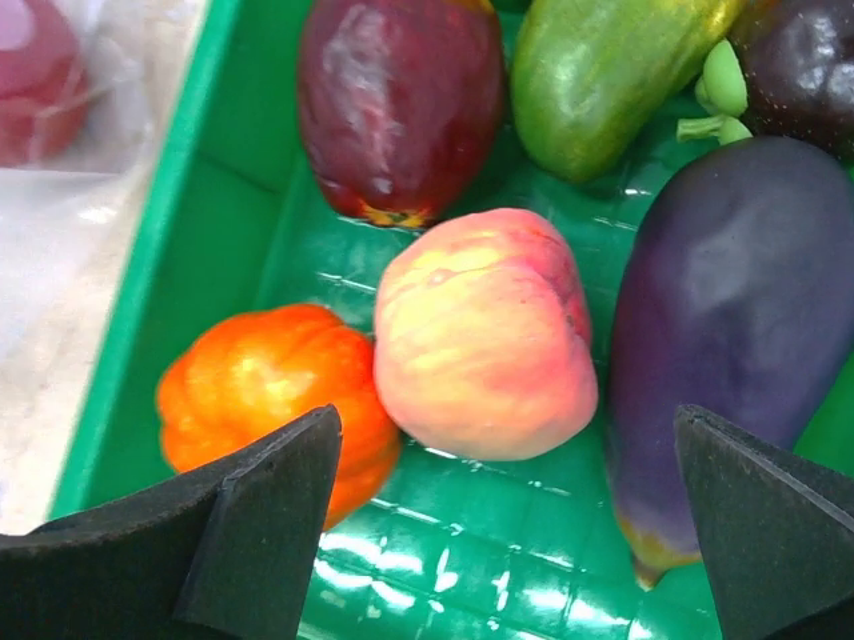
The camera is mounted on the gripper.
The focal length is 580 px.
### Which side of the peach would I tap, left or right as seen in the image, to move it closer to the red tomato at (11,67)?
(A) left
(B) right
(B) right

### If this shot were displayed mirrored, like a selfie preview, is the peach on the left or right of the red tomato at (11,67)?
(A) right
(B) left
(B) left

